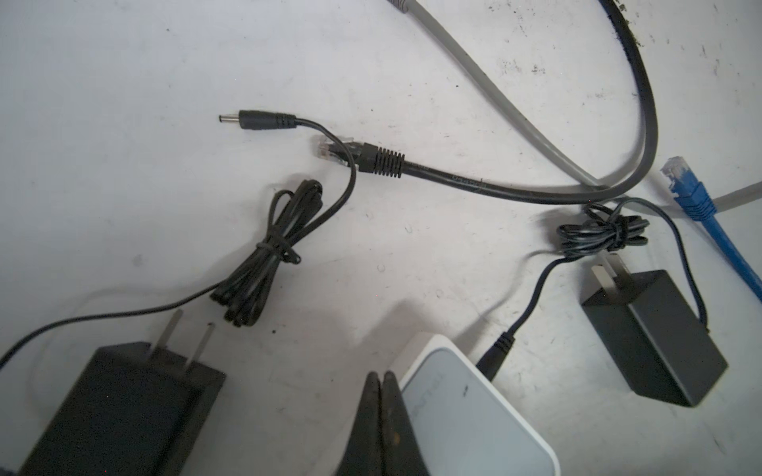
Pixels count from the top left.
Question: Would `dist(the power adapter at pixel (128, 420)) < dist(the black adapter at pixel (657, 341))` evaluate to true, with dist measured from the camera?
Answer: yes

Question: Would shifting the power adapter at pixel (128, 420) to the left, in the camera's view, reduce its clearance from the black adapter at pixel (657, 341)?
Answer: no

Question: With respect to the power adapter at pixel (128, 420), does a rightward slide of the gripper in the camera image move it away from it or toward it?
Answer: away from it

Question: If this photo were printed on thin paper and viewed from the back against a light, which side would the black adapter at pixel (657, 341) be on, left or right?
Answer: left

